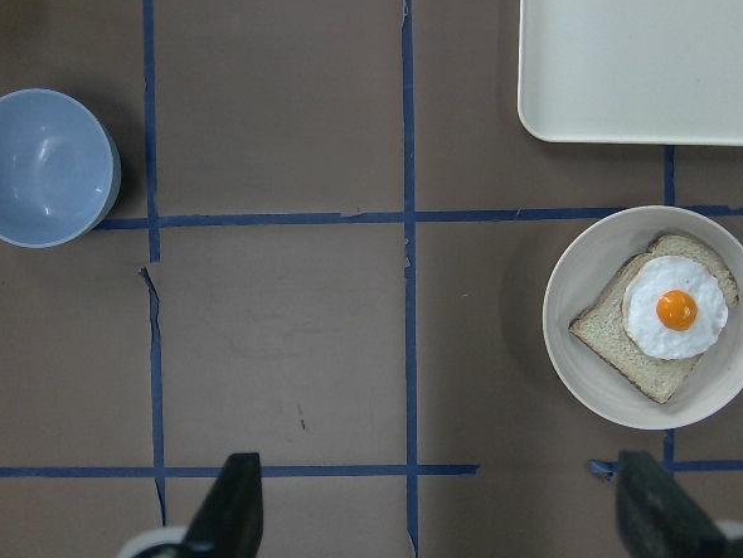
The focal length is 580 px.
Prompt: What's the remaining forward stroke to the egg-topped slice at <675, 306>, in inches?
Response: ~13.7 inches.

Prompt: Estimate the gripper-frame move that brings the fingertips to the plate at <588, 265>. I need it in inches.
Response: Right 6.5 inches / up 0.4 inches / forward 14.8 inches.

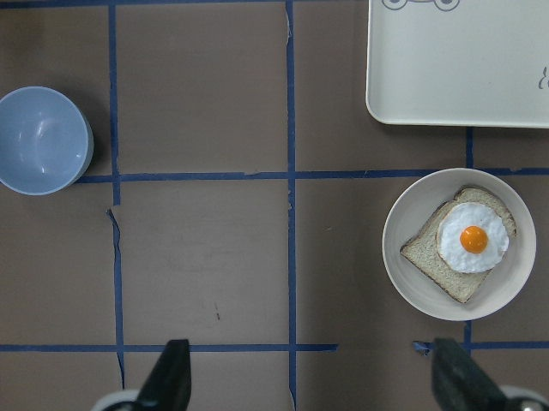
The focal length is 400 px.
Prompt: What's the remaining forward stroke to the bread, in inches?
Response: ~13.9 inches.

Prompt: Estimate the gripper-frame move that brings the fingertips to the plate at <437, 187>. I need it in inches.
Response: Right 7.8 inches / up 1.6 inches / forward 14.7 inches.

